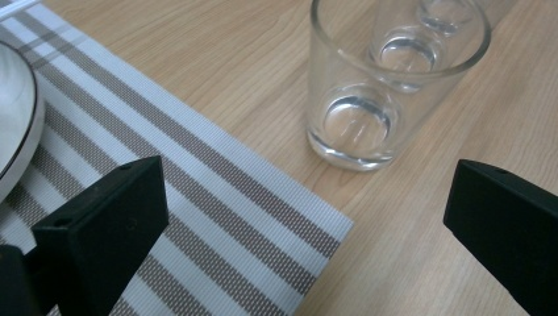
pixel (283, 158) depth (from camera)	183mm
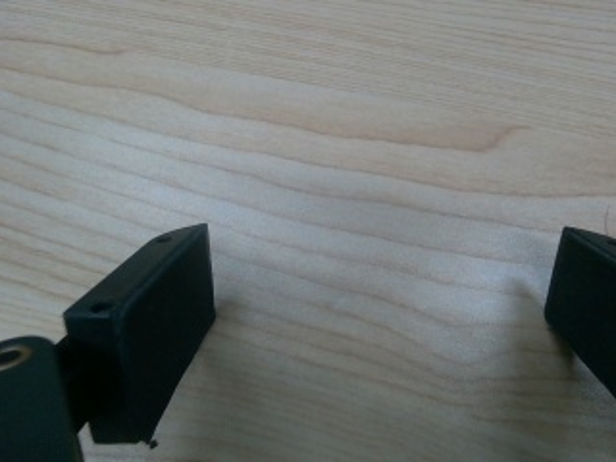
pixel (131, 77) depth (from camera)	143mm
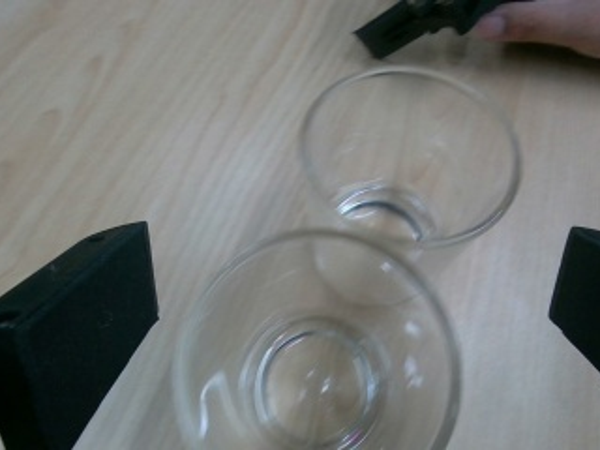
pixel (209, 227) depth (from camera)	217mm
